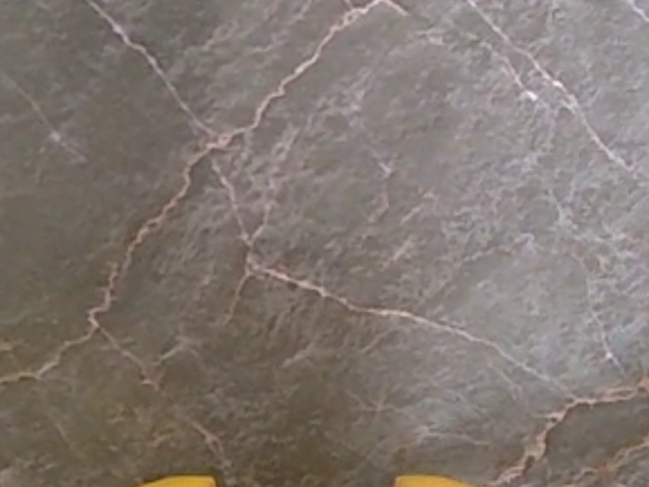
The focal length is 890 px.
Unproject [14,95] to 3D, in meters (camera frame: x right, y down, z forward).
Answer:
(-0.029, -0.014, 0.081)

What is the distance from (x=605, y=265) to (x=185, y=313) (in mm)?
48

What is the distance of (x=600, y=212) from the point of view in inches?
3.99

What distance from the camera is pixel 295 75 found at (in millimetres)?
88

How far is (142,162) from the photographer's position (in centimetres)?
8.6

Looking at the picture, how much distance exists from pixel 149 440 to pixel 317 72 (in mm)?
42

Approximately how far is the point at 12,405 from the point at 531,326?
5.7 cm

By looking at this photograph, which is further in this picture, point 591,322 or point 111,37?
point 591,322

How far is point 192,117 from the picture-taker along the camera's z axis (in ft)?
0.282

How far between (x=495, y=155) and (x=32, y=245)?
49 millimetres

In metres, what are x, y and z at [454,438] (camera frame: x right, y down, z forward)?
(0.015, 0.022, 0.102)

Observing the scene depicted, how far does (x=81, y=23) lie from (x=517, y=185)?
49 millimetres

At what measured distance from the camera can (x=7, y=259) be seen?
0.084 metres

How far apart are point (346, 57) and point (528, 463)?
0.172 ft

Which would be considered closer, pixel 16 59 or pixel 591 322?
pixel 16 59

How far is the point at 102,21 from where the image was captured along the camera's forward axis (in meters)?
0.081

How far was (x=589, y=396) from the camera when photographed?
10.6 cm

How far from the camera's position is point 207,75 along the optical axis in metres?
0.085

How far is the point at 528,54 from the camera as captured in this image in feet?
0.310

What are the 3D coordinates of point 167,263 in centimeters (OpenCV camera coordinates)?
(-1.6, 0.2, 8.8)
